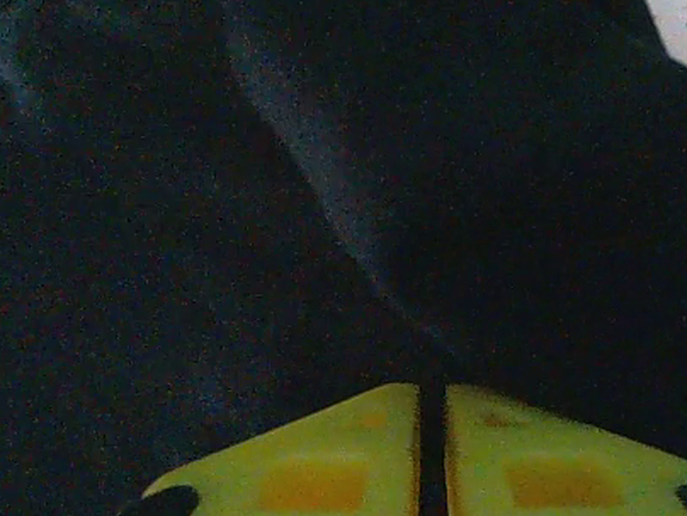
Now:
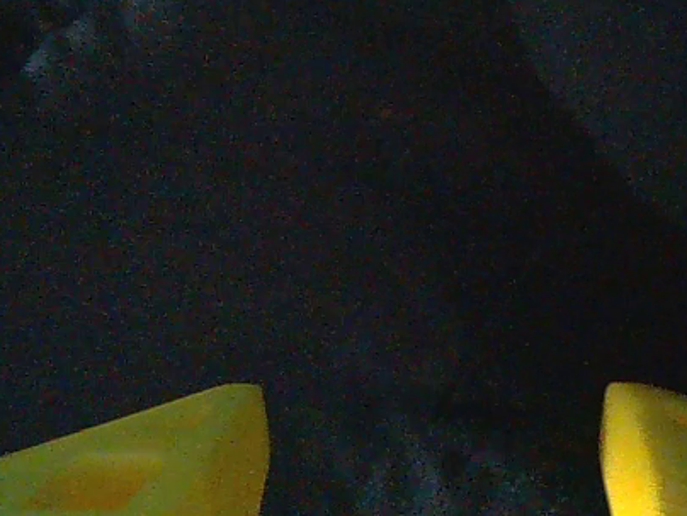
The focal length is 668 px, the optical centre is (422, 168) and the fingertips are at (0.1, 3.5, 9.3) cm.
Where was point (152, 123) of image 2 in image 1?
[38, 194]
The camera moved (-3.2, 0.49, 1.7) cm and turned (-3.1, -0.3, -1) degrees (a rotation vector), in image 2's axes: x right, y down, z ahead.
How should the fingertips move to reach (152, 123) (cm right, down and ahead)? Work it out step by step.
Same point in image 1: (38, 194)
Lens distortion: small
Corrected for the turn = (38, 194) rotated by (3.1, 0.3, 1) degrees = (43, 151)
Disparity in x = 43 − 152 = -109 px
Pixels from centre = 43 − 422 = -379 px
Depth = (focal length × move right − pixels from centre × move ahead) / disparity = (668 × (-3.2) − (-379) × 1.7) / (-109) = (-2137.6 − (-644.3)) / (-109) = -1493.3 / (-109) = 13.7 cm
Right of the camera = (x − centre x) × depth / focal length = (152 − 422) × 13.7 / 668 = -5.5 cm
Down from the camera = (y − centre y) × depth / focal length = (123 − 168) × 13.7 / 668 = -0.9 cm
Offset = (right, down, depth) − fingertips = (-5.5, -0.9, 13.7) − (0.1, 3.5, 9.3) = (-5.6, -4.4, 4.4) cm
Between the fingers? no
